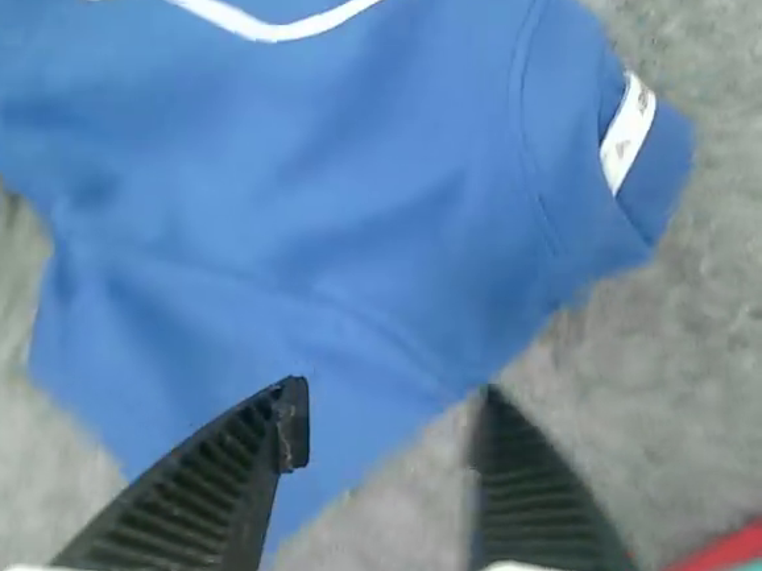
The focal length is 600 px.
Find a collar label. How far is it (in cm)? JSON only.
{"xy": [628, 129], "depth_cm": 20.6}
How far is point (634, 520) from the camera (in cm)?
24.6
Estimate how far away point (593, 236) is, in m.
0.212
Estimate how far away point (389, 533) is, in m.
0.239
